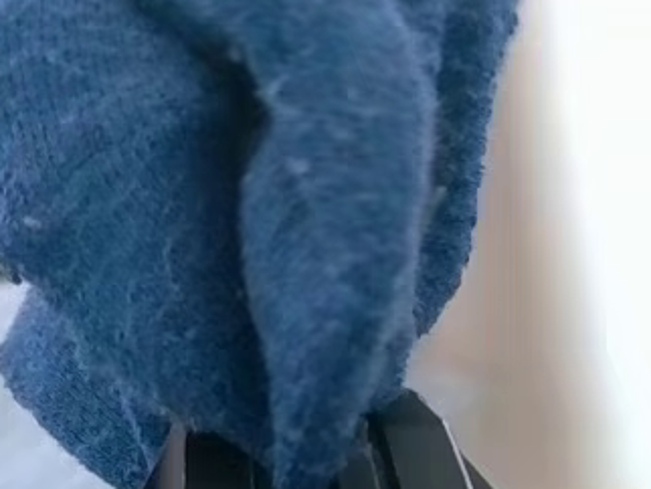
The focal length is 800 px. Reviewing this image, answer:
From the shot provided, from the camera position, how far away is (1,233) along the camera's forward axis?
74mm

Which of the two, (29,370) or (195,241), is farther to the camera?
(29,370)

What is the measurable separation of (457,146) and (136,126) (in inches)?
1.40

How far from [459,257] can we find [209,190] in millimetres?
38

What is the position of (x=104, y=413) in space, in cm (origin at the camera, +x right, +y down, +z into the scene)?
(-2.6, 2.0, 9.2)

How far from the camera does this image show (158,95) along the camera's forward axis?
75 millimetres

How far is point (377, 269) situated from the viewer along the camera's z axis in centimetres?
6.4

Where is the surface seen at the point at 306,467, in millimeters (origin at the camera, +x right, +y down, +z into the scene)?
(-2, 19, 66)

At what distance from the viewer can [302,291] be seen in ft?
0.212

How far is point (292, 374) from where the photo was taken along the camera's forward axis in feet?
0.214

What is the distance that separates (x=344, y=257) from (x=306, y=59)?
1.8 cm

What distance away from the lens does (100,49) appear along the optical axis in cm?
7.7

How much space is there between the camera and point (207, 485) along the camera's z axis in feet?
0.209

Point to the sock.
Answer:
[239,174]

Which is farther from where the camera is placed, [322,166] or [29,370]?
[29,370]

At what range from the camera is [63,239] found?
73 millimetres

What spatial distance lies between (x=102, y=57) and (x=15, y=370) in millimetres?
46
